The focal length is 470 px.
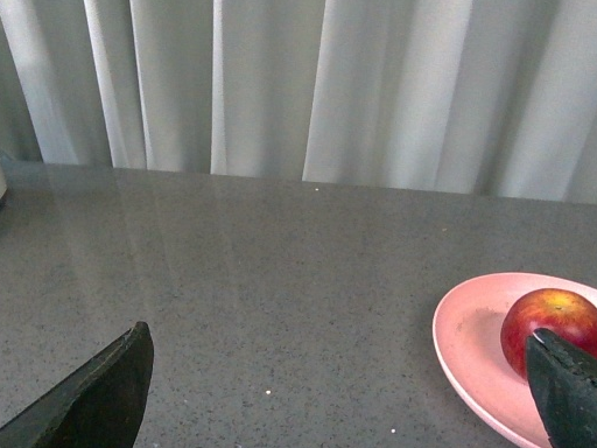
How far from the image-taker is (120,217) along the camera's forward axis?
647mm

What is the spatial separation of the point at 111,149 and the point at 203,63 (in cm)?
22.3

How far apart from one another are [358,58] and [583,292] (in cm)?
40.0

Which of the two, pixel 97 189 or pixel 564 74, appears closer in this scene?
pixel 564 74

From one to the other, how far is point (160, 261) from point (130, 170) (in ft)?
0.971

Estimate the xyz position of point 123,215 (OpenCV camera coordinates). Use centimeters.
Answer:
(-24.7, -1.2, 65.0)

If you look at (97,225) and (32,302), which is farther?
(97,225)

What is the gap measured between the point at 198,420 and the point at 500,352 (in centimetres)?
27.4

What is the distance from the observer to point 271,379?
395 mm

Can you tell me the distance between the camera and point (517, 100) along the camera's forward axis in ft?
2.181

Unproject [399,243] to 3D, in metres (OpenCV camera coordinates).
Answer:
(0.128, 0.025, 0.594)

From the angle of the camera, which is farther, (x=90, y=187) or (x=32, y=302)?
(x=90, y=187)

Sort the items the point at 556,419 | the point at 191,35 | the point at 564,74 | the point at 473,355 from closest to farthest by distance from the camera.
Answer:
the point at 556,419, the point at 473,355, the point at 564,74, the point at 191,35

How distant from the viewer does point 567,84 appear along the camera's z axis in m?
0.620

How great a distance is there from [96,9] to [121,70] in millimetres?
85

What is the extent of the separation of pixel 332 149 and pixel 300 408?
44.2 centimetres

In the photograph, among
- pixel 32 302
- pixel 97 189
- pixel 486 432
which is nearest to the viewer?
pixel 486 432

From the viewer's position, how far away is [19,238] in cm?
59.6

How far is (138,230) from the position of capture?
0.616 m

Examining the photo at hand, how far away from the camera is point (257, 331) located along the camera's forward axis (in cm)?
44.8

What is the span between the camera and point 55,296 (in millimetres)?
493

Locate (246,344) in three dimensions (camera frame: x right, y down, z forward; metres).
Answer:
(-0.049, 0.113, 0.432)

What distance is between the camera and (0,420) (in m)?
0.357
